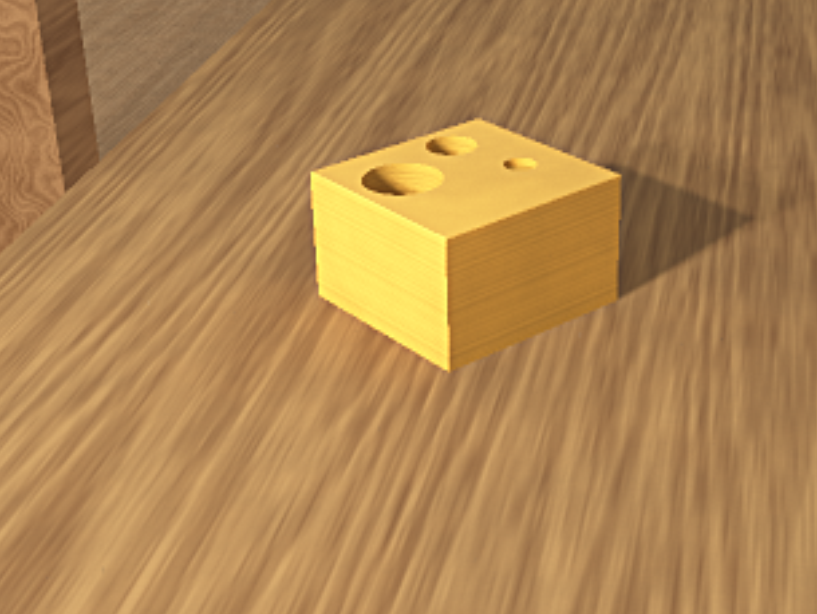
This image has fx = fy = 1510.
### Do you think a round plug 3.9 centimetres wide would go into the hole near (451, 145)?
no

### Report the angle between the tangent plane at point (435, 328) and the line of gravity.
about 0°

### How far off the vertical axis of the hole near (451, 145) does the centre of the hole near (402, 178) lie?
about 4.2 centimetres

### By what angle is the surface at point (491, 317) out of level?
about 90°

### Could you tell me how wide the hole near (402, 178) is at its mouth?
about 3.5 centimetres

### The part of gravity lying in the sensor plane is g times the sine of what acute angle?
about 63°

